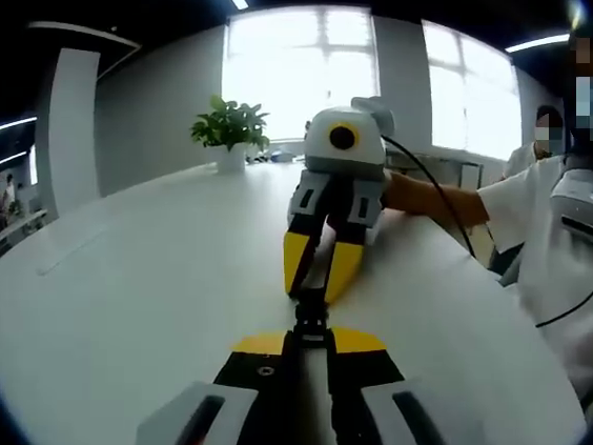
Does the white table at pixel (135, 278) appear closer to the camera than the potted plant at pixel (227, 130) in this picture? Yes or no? Yes.
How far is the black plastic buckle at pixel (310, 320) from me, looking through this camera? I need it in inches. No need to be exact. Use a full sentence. The camera sees the black plastic buckle at pixel (310, 320) at a depth of 5 inches.
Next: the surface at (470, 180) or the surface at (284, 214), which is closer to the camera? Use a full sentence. Comparing the surface at (470, 180) and the surface at (284, 214), the smaller distance from the camera belongs to the surface at (284, 214).
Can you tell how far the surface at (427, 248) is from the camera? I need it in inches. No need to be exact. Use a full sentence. The surface at (427, 248) lies at roughly 9 inches from the camera.
